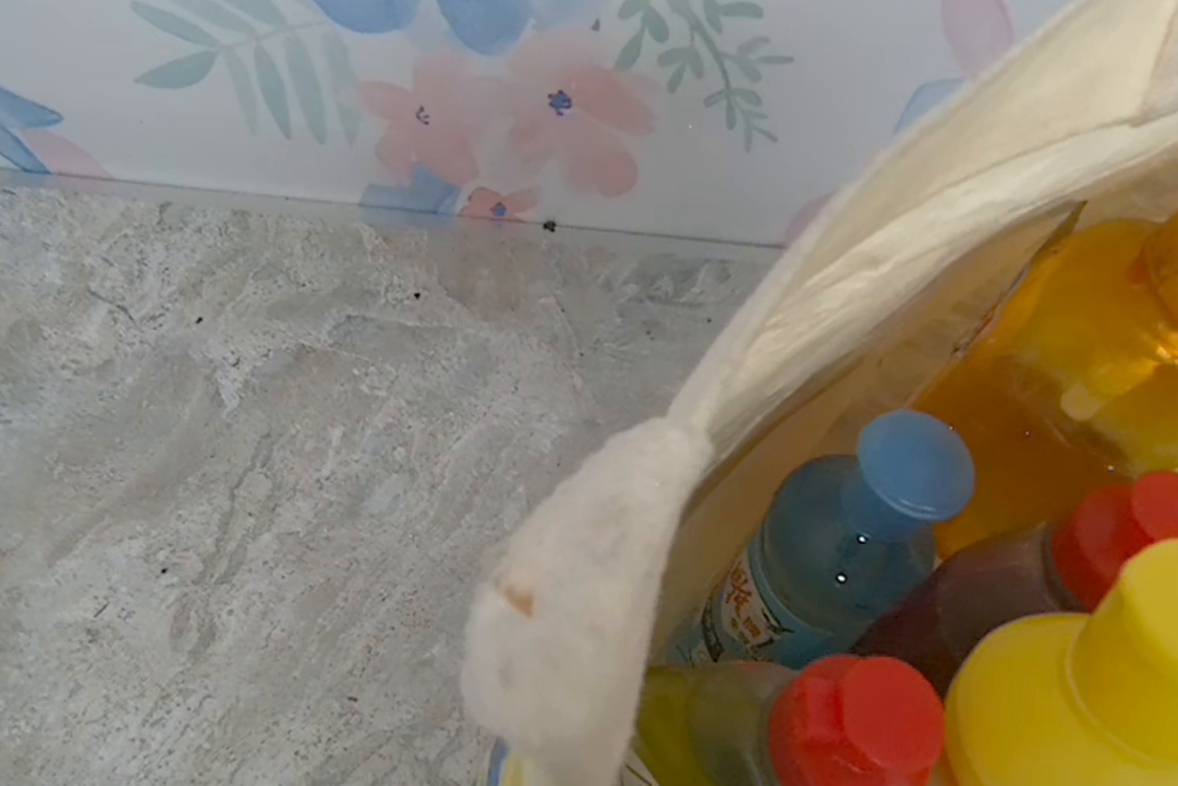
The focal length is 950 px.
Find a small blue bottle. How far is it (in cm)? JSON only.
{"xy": [838, 551], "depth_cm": 27.2}
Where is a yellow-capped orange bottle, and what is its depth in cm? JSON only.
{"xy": [1122, 374], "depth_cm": 25.2}
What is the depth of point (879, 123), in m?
0.471
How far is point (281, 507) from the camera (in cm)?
40.2
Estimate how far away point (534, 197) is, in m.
0.504
